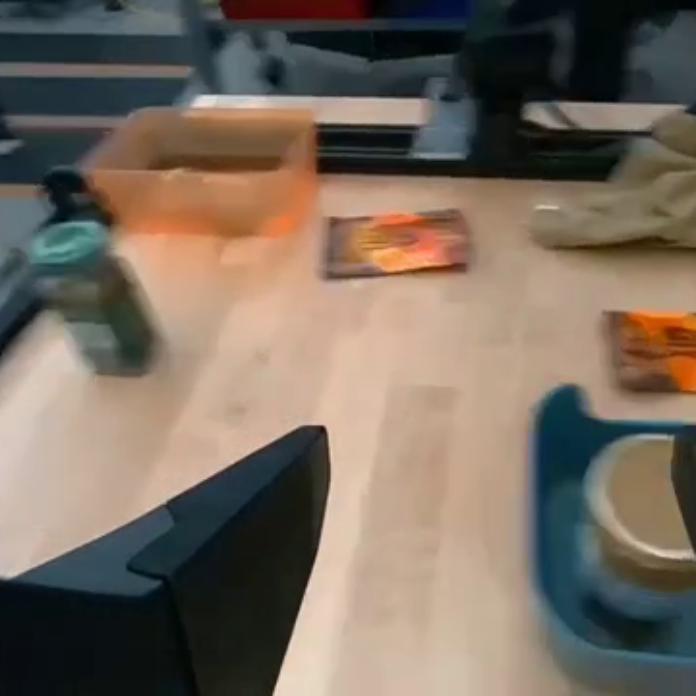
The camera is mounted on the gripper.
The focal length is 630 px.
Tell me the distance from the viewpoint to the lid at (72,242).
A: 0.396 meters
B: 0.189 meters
A
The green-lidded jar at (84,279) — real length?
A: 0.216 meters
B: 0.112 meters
B
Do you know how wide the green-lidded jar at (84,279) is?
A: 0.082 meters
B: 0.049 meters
B
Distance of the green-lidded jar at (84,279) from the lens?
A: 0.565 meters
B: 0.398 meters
B
